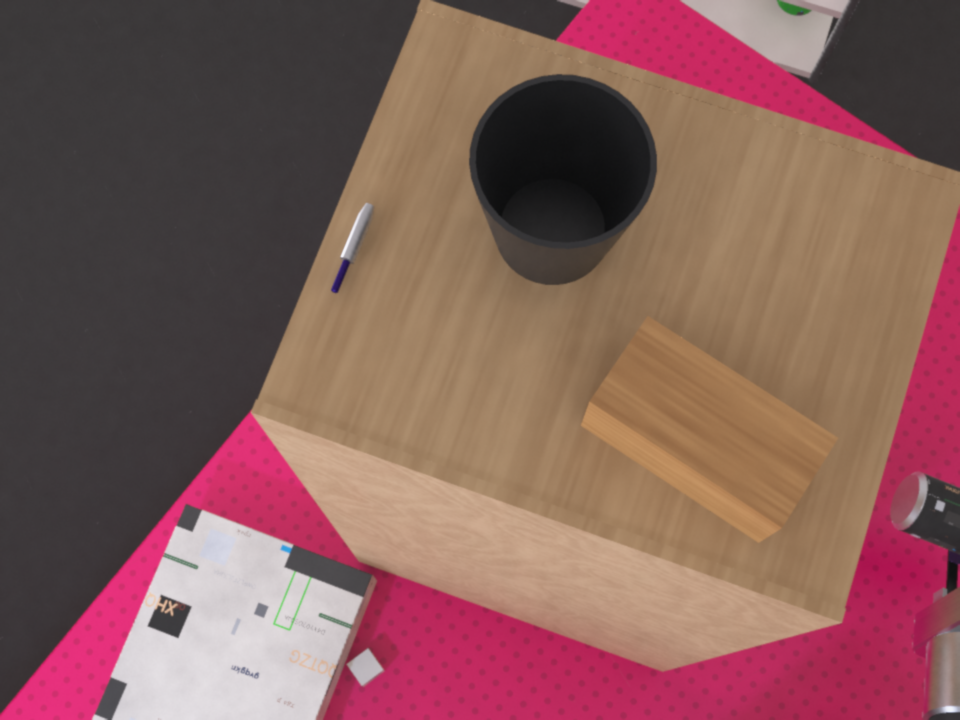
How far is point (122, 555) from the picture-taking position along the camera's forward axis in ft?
6.444

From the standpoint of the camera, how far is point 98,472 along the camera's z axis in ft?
6.547

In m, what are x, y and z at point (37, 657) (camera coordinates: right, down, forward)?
(-0.629, 0.423, 1.926)

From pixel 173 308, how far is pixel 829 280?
1512 millimetres

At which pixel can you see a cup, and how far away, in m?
(561, 174), 0.699 m

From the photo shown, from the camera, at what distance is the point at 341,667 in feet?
4.128

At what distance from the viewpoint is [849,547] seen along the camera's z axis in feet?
2.162

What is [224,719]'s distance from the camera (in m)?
1.203

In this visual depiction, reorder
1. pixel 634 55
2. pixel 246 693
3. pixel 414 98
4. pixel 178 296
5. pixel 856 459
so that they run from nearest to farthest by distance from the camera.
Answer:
pixel 856 459 < pixel 414 98 < pixel 246 693 < pixel 634 55 < pixel 178 296

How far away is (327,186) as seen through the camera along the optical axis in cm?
211.3

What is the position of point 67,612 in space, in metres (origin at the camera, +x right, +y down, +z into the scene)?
(-0.591, 0.362, 1.943)

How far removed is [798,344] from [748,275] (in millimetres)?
44

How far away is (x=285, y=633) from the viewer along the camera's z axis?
4.011 feet

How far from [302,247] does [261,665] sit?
982mm

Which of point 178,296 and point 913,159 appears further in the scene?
point 178,296

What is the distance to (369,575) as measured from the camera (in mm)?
1236

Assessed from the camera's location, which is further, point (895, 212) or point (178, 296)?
point (178, 296)

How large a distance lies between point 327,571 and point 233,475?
0.502 feet
